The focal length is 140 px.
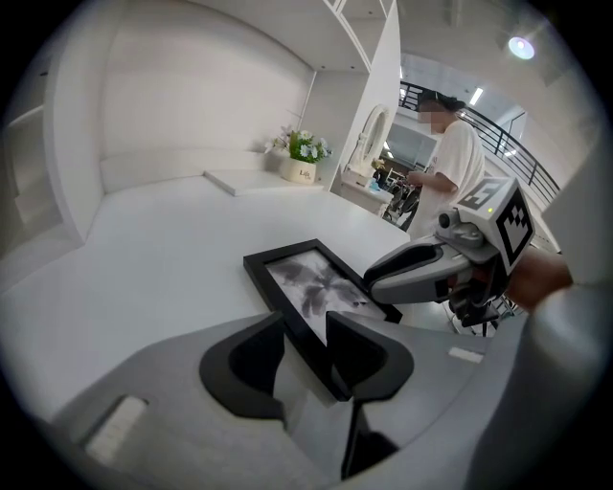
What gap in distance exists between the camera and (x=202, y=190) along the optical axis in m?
0.283

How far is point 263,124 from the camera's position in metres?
0.440

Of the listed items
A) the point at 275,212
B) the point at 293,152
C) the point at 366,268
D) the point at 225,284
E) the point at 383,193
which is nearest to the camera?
the point at 225,284

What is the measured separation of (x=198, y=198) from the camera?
0.251 meters

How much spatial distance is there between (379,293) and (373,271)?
0.037 meters

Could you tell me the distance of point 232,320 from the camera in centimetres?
10.9

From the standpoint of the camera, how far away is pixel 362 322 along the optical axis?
0.083 meters

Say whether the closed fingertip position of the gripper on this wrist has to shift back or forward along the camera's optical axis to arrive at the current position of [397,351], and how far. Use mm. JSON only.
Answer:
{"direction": "back", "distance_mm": 61}

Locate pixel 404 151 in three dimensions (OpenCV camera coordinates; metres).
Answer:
(2.952, -2.778, 3.439)

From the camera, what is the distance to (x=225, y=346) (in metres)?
0.055

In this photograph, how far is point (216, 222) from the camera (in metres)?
0.208

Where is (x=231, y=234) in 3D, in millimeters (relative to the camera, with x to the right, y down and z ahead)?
(-110, -12, 196)

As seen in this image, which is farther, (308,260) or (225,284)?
(308,260)

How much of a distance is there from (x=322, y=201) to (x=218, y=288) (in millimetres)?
389

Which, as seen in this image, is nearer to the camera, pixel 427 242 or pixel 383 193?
pixel 427 242

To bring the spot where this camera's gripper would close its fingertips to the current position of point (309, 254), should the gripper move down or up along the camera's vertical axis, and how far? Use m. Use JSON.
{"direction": "up", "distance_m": 0.039}

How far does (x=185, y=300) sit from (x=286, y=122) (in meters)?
0.693

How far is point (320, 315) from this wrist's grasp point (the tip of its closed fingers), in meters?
0.031

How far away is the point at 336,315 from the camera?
99 mm

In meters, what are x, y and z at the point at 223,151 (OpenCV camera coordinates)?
(-0.269, -0.296, 0.382)

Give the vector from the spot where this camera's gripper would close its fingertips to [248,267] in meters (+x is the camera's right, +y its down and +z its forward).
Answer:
(-0.070, -0.028, 0.036)

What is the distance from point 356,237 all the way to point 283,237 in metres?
0.168

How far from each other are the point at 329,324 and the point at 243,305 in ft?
0.262

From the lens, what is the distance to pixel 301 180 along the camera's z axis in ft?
1.614

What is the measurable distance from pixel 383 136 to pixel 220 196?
2.116 meters

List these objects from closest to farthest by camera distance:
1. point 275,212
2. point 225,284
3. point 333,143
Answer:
point 225,284 < point 275,212 < point 333,143
